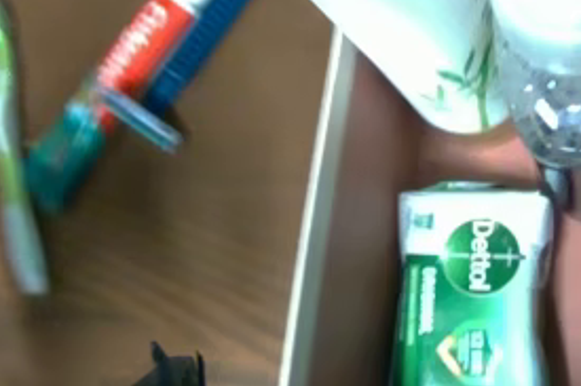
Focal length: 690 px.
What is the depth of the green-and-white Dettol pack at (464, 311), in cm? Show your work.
Physical span ≈ 4.9 cm
Edges: (399, 308), (539, 316)
Span in the image = sqrt((539 - 399)^2 + (316 - 308)^2) = 140 px
Distance = focal length * physical span / span in the image = 690 * 4.9 / 140 = 24.2 cm
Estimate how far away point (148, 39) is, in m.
0.335
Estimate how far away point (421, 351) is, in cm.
24.1
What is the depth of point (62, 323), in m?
0.333
